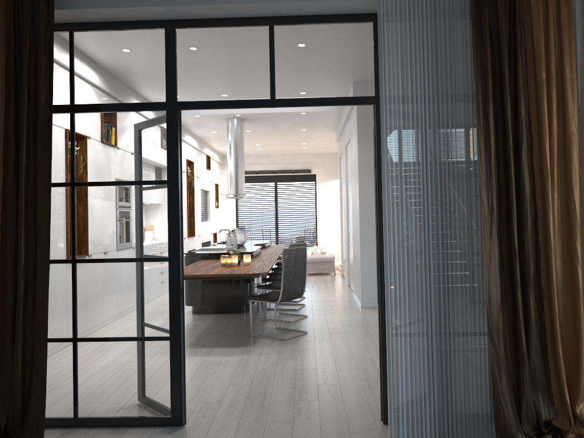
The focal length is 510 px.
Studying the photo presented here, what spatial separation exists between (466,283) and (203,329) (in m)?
4.00

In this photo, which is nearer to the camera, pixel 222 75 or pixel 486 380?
pixel 486 380

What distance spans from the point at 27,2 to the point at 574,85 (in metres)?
3.33

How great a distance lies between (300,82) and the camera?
3.36m

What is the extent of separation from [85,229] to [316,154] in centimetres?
1278

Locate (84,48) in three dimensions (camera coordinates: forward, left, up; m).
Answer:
(3.41, 1.40, 1.06)

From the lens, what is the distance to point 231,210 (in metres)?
15.9

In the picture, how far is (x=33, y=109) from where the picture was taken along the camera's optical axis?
3.10 metres

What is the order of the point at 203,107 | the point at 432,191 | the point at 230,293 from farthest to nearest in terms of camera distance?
the point at 230,293, the point at 203,107, the point at 432,191

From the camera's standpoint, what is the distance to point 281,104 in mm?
3354

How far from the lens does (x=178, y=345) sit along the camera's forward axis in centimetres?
334

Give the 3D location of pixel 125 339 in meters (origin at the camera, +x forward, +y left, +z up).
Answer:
(3.35, 1.10, -0.88)

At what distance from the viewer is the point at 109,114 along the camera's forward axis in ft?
11.1

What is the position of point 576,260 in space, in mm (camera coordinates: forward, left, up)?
(2925, -1645, -319)

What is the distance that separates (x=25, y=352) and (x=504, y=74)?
3272 mm

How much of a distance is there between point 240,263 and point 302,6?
3758 millimetres

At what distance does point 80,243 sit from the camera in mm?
3382

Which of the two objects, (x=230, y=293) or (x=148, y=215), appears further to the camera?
(x=230, y=293)

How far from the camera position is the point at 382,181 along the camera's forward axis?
3.07 m

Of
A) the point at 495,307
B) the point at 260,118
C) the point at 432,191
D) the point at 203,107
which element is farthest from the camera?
the point at 260,118

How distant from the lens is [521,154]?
2979 millimetres

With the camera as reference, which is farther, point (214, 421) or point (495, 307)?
point (214, 421)

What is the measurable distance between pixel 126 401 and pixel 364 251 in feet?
15.4
